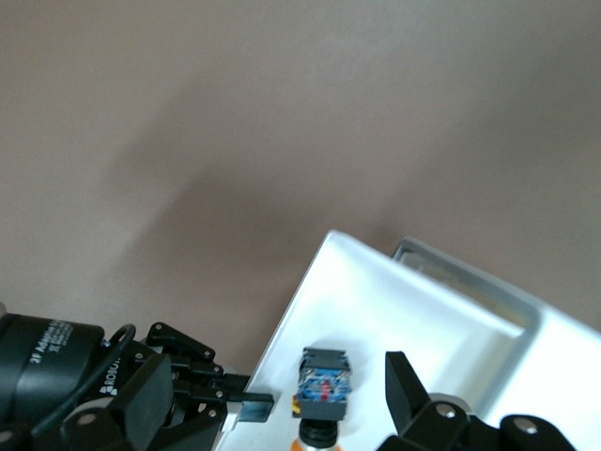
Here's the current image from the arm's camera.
[request] I'd like the distance from the camera to the button at (x=324, y=385). Reply in plain English.
[reply] It's 25.6 cm away.
[request] closest to cam between the spot at (x=523, y=201) and the spot at (x=304, y=423)? Reply in plain English.
[reply] The spot at (x=304, y=423), it seems.
[request] From where the camera is, is the spot at (x=580, y=132) the more distant one compared to the spot at (x=329, y=249)? Reply YES or NO.
[reply] YES
[request] Do you think the spot at (x=312, y=178) or the spot at (x=479, y=386) is closer to the camera? Reply in plain English.
[reply] I'd say the spot at (x=479, y=386).
[request] Depth to the spot at (x=480, y=238), please. Reply in plain English.
[reply] Somewhere near 48.7 cm.
[request] Find the real distance, not the image one, between the button at (x=324, y=385) and the spot at (x=329, y=249). Reply in plain English.
[reply] Approximately 9.6 cm.
